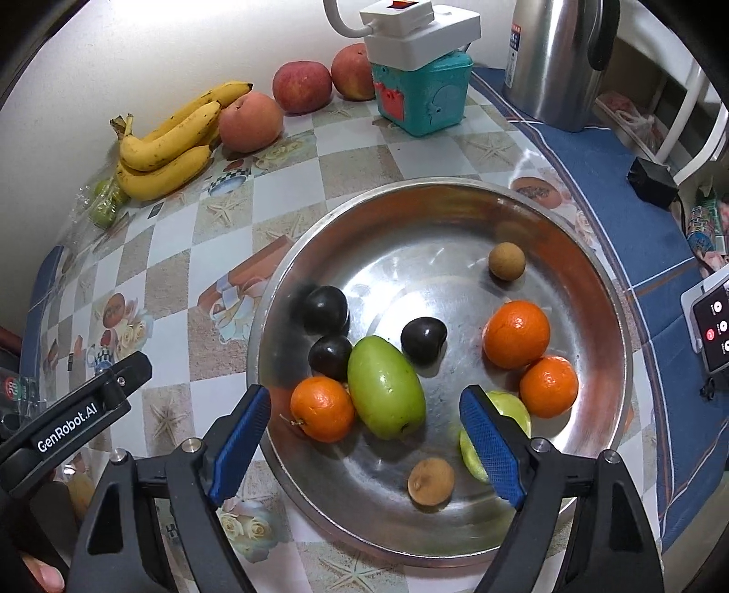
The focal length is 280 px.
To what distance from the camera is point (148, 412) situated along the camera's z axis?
178mm

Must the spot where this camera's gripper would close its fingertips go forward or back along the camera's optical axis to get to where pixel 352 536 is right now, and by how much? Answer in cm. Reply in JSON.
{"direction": "back", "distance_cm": 2.1}

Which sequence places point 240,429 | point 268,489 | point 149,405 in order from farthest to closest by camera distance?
point 149,405
point 268,489
point 240,429

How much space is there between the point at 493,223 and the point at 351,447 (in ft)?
0.57

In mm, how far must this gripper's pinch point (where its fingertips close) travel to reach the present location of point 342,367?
29

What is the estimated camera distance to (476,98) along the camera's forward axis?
0.25 m

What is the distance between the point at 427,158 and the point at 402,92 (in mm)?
68

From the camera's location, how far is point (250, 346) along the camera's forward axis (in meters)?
0.15

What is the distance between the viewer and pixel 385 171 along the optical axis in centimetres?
21.6

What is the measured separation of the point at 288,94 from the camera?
23.8cm

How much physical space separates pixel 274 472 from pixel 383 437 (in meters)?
0.06

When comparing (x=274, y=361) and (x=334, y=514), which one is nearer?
(x=334, y=514)

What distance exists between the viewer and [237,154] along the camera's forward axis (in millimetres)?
263

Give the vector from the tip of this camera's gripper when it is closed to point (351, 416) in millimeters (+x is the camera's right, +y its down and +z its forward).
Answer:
(-7, 16, 7)

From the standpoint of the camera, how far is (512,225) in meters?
0.17

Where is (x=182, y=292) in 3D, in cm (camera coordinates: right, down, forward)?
(-15.8, -1.9, 20.7)

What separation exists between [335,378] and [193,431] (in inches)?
4.85

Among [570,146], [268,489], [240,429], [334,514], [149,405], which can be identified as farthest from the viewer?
[570,146]

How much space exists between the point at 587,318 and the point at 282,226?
237 millimetres

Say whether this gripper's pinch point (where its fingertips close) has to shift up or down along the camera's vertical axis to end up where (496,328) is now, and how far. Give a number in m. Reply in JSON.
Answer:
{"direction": "up", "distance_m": 0.029}

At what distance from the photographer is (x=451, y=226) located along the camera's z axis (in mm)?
182

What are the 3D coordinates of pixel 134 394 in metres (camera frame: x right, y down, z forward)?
(-0.209, 0.074, 0.185)

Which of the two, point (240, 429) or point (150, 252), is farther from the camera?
point (150, 252)

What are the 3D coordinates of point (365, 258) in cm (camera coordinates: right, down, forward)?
(0.2, -3.7, 18.6)

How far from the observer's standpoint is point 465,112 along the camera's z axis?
0.24 meters

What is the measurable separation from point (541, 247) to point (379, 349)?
133 millimetres
